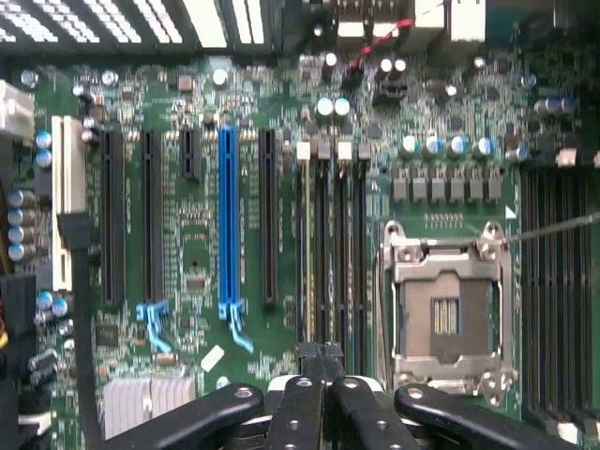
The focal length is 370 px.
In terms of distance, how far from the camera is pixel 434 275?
0.196 metres

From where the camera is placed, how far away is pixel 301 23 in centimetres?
19.0

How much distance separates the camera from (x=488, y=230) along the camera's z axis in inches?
7.99

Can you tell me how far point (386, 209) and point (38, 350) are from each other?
0.201 metres

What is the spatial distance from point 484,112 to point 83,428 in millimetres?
276

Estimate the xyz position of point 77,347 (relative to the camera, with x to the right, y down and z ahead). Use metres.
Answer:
(-0.113, 0.060, 0.186)

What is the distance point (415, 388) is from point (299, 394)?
3.3 cm

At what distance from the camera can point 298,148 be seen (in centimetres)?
18.1

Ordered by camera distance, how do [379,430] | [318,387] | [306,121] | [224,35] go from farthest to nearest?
[306,121] → [224,35] → [318,387] → [379,430]

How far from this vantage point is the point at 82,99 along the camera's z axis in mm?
190

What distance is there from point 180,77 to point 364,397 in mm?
179

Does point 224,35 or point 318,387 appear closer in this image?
point 318,387

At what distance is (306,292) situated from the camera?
0.197m

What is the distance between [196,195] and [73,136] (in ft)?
0.217

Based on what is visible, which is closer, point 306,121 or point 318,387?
point 318,387

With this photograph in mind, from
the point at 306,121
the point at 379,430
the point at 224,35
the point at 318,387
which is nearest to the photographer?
the point at 379,430

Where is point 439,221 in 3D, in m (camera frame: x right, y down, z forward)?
(0.077, -0.004, 0.202)

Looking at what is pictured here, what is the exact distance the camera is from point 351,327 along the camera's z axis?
19.7 centimetres

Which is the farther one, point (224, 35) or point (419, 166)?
point (419, 166)

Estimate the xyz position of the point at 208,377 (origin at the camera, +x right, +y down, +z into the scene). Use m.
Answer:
(-0.048, 0.079, 0.197)

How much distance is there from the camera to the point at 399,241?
19.9 centimetres

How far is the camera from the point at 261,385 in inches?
7.80

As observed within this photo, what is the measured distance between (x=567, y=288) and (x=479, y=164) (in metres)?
0.085
